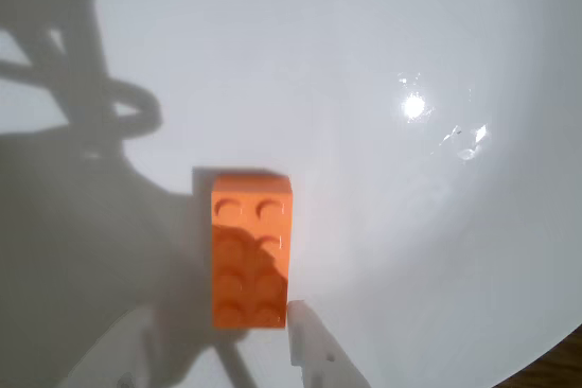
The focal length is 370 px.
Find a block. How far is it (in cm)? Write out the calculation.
Pixel: (251, 250)
Edge pixels: (251, 174), (251, 328)
Apparent span = 328 - 174 = 154 px
Real span ~ 3.8 cm
Depth = focal length * real span / apparent span = 370 * 3.8 / 154 = 9.1 cm
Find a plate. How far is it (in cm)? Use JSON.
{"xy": [377, 30], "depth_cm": 8.2}
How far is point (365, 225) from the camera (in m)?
0.094
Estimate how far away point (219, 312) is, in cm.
8.8
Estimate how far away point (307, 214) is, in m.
0.093
